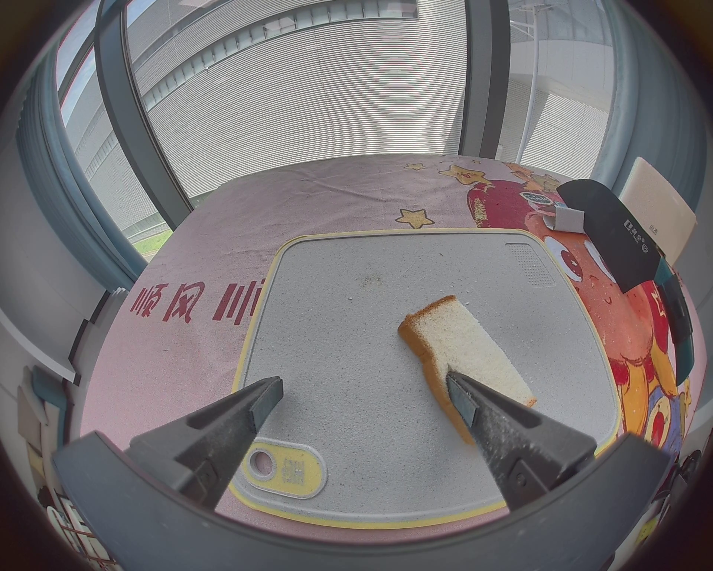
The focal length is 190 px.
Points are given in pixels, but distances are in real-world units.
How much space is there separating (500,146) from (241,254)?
34.38 inches

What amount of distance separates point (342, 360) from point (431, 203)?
0.637ft

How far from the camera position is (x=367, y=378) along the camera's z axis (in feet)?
0.32

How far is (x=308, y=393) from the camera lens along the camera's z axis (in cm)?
9.4

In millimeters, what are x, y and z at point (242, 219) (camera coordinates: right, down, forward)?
(-153, -90, 231)

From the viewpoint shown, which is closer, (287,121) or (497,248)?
(497,248)

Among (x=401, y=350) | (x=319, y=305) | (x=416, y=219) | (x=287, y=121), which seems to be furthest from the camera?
(x=287, y=121)

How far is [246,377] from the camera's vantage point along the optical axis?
0.331 feet

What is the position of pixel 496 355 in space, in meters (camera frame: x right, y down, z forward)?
(0.078, 0.039, 0.090)

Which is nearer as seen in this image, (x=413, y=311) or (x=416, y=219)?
(x=413, y=311)

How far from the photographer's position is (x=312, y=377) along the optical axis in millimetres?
99

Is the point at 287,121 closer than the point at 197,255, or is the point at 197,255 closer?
the point at 197,255

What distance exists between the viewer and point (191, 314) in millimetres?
140

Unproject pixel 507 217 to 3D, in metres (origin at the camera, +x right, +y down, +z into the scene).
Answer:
(0.171, -0.078, 0.179)

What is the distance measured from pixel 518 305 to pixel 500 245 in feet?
0.21

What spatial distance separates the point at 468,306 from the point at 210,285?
0.713 feet

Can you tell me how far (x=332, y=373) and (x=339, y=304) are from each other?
4.5 cm

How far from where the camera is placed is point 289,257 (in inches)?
6.42

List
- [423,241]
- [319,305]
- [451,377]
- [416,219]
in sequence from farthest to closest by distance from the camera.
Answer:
[416,219] → [423,241] → [319,305] → [451,377]

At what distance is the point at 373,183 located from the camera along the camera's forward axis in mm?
248

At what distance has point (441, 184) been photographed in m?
0.24

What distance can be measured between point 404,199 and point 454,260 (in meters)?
0.11

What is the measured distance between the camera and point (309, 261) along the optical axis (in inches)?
6.18
